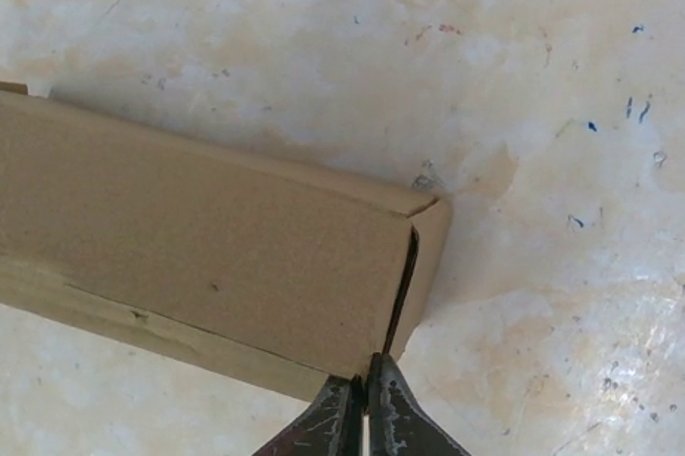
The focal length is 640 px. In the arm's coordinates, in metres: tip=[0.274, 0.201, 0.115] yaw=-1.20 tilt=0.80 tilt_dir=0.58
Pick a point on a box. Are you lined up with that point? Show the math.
Box: pixel (234, 259)
Spot straight below the gripper: (426, 310)
Gap right in the picture ≈ -0.031 m
Gap up in the picture ≈ 0.025 m
Picture right, in the arm's axes = (cos(yaw), sin(yaw)) = (cos(-1.20), sin(-1.20)) = (0.362, -0.932)
Picture up, in the arm's axes = (-sin(yaw), cos(yaw)) = (0.932, 0.362)
Move = gap right × picture right + gap up × picture up = -0.031 × (0.362, -0.932) + 0.025 × (0.932, 0.362) = (0.012, 0.038) m
Goal = tip + move = (0.274, 0.201) + (0.012, 0.038) = (0.286, 0.239) m
Length of the move = √(0.012² + 0.038²) = 0.040 m
Lined up (within 0.02 m)? 0.040 ≥ 0.02, so no
